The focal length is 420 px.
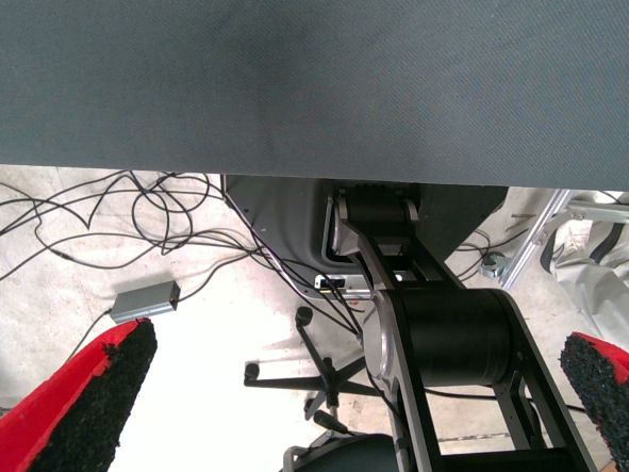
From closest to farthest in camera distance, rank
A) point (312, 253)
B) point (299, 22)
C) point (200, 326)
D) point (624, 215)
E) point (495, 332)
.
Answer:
1. point (299, 22)
2. point (495, 332)
3. point (312, 253)
4. point (624, 215)
5. point (200, 326)

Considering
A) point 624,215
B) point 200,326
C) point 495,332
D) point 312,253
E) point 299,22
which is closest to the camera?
point 299,22

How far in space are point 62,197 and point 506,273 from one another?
137.3cm

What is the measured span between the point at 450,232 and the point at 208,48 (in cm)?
87.3

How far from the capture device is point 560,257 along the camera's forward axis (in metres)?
1.319

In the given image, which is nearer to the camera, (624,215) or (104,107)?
(104,107)

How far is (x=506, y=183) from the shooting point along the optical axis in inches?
7.53

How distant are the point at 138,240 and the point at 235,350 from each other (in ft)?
1.927

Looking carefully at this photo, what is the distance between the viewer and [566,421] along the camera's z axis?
0.394 meters

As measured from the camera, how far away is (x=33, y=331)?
1.453m

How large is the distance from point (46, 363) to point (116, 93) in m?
1.777

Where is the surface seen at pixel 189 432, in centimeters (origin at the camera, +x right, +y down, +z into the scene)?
(-58.0, 91.3, 191.0)

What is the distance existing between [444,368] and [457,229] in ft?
1.737

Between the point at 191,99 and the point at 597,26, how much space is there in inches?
6.07

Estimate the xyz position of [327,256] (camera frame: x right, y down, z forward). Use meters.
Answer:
(0.028, 0.044, 0.905)

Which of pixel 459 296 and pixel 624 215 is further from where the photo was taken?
pixel 624 215

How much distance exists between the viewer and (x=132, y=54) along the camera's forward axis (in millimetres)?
144

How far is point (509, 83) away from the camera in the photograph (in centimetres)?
16.2

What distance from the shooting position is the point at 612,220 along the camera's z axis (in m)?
1.237

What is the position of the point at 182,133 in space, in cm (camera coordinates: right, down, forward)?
(-5.1, -4.0, 16.2)

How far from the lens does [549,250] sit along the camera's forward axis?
135.2cm

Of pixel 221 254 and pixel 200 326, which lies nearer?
pixel 221 254

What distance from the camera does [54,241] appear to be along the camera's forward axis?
1237mm
